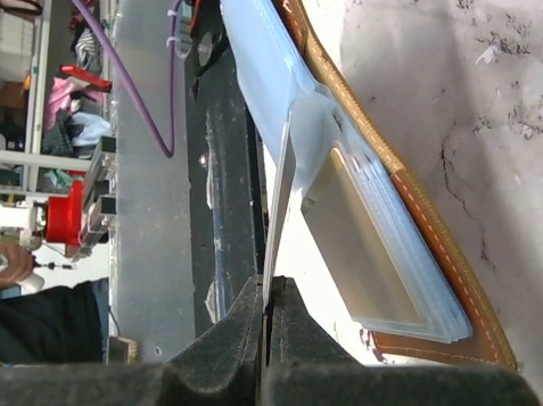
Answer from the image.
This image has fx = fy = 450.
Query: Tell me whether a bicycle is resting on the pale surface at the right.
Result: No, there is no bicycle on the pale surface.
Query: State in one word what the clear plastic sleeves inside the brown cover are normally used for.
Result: Holding
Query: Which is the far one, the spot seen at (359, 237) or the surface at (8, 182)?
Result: The surface at (8, 182)
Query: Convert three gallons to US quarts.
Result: Three US gallons equal 12 quarts.
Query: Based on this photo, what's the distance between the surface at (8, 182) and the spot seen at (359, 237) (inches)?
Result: Approx. 100.0 in
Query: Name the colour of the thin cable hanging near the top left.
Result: The thin cable is purple.
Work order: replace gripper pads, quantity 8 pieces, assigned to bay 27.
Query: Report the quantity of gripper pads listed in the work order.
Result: The work order lists 8 pieces.
